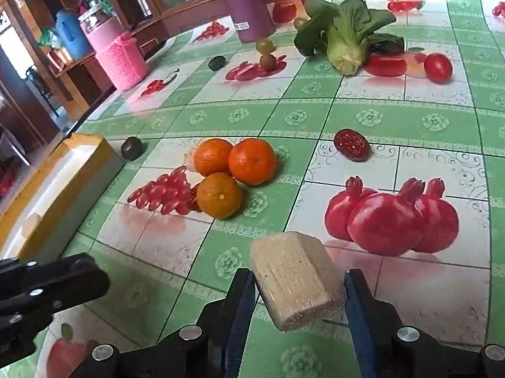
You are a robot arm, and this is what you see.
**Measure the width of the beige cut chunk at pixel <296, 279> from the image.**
3.1 cm

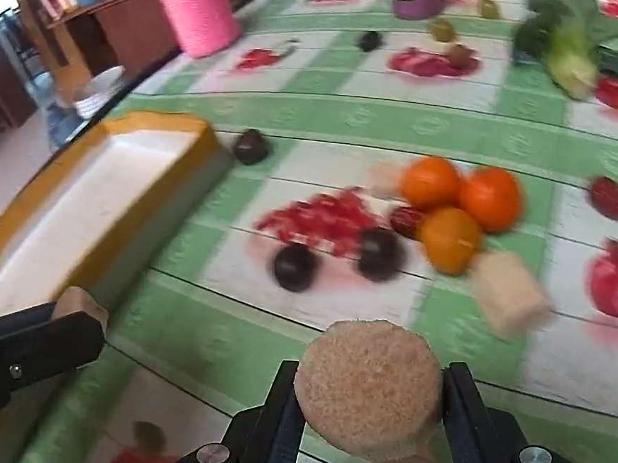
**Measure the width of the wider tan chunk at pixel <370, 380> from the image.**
3.6 cm

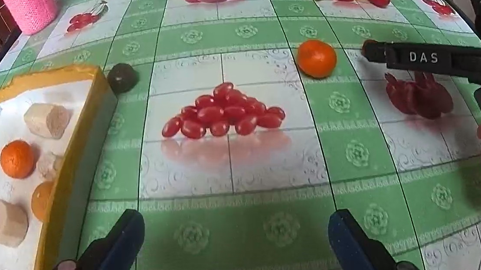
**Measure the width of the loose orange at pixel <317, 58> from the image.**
3.6 cm

